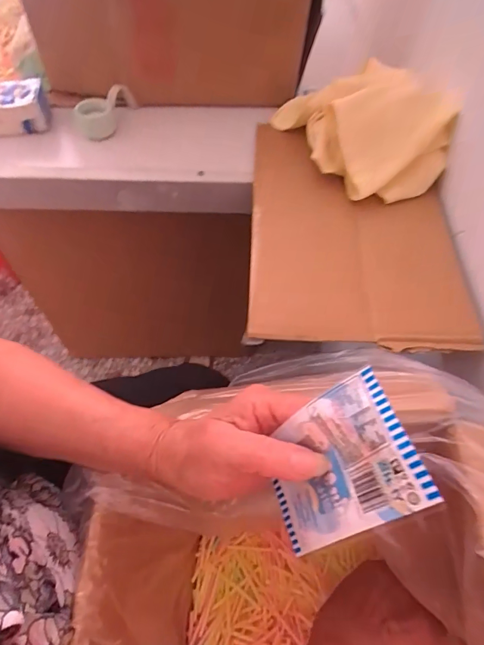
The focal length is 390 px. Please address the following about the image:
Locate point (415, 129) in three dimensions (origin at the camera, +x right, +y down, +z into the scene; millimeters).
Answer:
(210, -234, 474)

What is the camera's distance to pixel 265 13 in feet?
1.184

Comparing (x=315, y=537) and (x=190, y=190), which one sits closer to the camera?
(x=315, y=537)

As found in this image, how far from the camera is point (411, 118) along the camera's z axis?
1.553ft

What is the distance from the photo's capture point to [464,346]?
0.385 metres

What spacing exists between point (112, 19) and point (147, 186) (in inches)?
8.02

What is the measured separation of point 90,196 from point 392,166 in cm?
39.8

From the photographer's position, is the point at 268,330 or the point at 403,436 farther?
the point at 268,330

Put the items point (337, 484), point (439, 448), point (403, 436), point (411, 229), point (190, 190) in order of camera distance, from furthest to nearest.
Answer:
1. point (190, 190)
2. point (411, 229)
3. point (439, 448)
4. point (337, 484)
5. point (403, 436)

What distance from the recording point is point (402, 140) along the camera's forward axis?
0.474 meters

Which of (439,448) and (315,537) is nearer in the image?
(315,537)

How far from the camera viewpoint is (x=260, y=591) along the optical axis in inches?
15.61

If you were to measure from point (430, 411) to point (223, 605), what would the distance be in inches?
11.85

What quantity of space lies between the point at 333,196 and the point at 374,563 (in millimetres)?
400

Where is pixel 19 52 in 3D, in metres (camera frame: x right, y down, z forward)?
(-0.330, -0.400, 0.580)

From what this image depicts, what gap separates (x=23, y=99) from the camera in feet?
1.771

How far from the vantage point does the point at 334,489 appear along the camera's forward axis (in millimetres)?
203

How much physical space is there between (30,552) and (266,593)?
250mm

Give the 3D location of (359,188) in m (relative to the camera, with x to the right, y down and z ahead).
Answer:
(0.142, -0.162, 0.475)

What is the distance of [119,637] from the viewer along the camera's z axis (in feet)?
0.868

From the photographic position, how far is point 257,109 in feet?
1.990

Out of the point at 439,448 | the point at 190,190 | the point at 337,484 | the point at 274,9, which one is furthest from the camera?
the point at 190,190

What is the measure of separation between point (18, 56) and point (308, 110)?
1.444 ft
